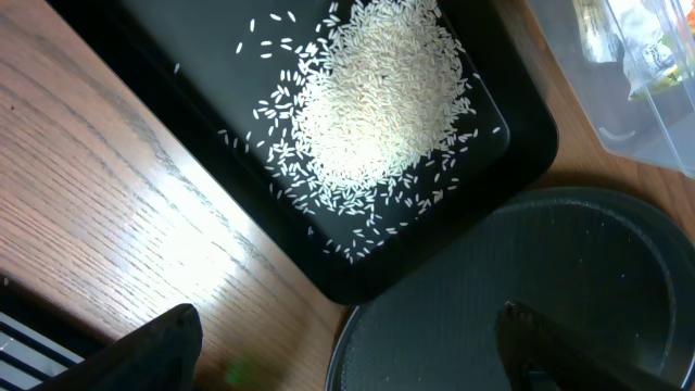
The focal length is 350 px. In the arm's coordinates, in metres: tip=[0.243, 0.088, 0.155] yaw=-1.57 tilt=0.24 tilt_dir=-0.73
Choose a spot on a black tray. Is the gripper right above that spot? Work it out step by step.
Black tray: at (150, 34)
Where the gripper would land: (313, 178)
Offset right in the picture ~ -0.097 m
Offset up in the picture ~ 0.094 m
Picture right, in the arm's axes = (cos(yaw), sin(yaw)) = (cos(-1.57), sin(-1.57)) = (0.001, -1.000)
Picture up, in the arm's axes = (-sin(yaw), cos(yaw)) = (1.000, 0.001)
Move = offset right * picture right + offset up * picture up = -0.097 * (0.001, -1.000) + 0.094 * (1.000, 0.001) = (0.094, 0.097) m
Target = tip + move = (0.243, 0.088) + (0.094, 0.097) = (0.337, 0.185) m
Distance to move = sqrt(0.094**2 + 0.097**2) = 0.135 m
Lined up (within 0.02 m)? 0.135 >= 0.02, so no
